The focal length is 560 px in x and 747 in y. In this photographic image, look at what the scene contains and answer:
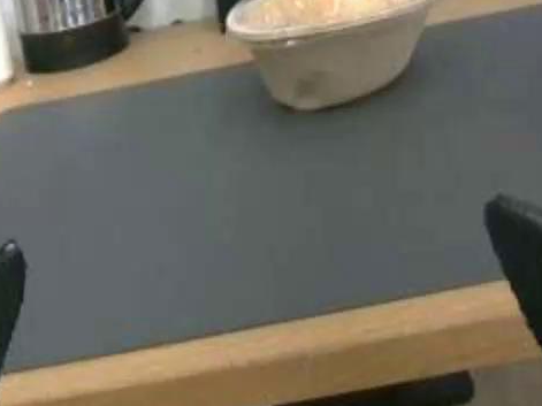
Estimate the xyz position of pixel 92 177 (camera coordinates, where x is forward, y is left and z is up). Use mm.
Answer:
(426, 137, 15)

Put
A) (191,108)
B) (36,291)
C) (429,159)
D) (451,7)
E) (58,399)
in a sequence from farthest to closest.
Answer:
(451,7), (191,108), (429,159), (36,291), (58,399)

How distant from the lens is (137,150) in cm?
46.0

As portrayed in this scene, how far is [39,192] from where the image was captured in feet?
1.35

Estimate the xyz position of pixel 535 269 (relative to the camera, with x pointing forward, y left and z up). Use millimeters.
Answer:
(113, -50, -9)

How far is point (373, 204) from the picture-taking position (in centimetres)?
34.9

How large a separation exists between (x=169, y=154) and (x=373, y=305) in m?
0.23

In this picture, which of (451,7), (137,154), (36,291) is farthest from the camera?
(451,7)

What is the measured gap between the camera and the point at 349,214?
13.46 inches

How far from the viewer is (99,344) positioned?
0.26 m

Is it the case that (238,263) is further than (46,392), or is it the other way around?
(238,263)

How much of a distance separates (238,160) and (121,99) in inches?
8.38

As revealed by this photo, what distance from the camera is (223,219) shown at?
351mm

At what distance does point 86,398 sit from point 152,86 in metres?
0.40

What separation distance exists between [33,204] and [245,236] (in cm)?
17.2

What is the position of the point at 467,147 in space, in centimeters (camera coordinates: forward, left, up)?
(39.8, -13.3, 2.8)

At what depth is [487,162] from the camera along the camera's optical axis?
0.38 meters

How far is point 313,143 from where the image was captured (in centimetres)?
43.4

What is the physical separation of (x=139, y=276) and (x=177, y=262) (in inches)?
0.88

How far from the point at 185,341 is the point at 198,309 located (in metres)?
0.02

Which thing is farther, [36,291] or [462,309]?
[36,291]

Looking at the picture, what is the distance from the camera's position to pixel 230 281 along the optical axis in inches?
11.73

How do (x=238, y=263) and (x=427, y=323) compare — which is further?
(x=238, y=263)
